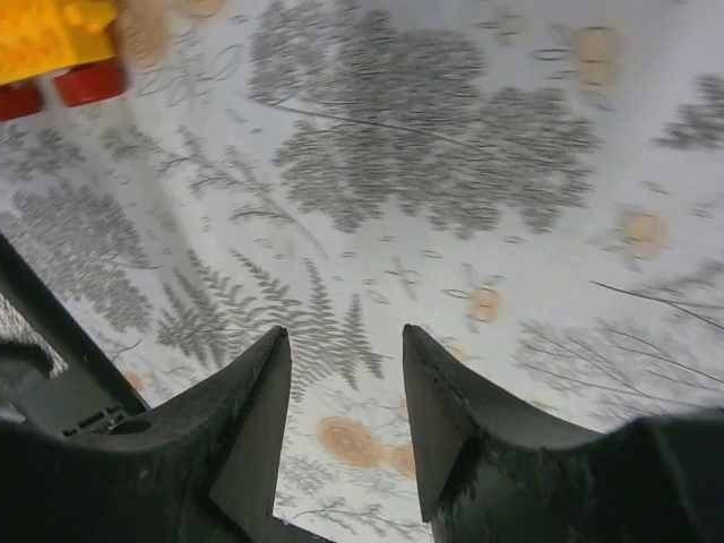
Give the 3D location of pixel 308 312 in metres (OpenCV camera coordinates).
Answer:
(-0.027, 0.021, 0.243)

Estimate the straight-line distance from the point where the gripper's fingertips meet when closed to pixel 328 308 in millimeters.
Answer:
88

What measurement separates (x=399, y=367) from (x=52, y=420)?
6.04 inches

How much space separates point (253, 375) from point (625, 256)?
0.134 meters

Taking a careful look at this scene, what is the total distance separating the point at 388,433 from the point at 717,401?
148 millimetres

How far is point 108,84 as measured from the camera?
20.5cm

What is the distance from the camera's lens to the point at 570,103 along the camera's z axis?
0.153 meters

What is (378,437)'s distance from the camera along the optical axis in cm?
26.8

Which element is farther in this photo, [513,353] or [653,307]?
[513,353]

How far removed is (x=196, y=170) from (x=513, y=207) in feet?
0.469

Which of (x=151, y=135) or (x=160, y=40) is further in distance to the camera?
(x=151, y=135)

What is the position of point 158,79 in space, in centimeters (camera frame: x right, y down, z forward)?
(-8.8, -8.3, 21.0)

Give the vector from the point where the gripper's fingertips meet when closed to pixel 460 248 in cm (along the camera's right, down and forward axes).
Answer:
(4.3, -2.9, 4.3)

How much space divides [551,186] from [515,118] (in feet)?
0.086

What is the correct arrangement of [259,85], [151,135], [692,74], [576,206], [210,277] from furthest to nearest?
[210,277]
[151,135]
[259,85]
[576,206]
[692,74]

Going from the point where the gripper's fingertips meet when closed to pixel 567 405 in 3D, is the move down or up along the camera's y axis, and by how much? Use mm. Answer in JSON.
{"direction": "down", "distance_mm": 37}

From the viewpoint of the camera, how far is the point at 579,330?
0.621 ft

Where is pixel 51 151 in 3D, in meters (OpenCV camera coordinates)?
(-0.170, -0.066, 0.262)

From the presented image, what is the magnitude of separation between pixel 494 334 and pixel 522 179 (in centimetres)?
6.8

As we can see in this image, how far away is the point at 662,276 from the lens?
6.58 inches

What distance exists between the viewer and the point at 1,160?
0.284 metres

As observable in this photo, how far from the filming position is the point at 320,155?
0.197 meters

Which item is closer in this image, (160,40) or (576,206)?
(576,206)

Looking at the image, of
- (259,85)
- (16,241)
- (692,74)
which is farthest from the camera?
(16,241)

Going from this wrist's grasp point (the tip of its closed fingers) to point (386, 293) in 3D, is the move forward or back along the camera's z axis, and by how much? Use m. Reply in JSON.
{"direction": "forward", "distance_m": 0.069}

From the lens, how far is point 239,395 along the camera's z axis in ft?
0.297

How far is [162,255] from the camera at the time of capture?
26.7cm
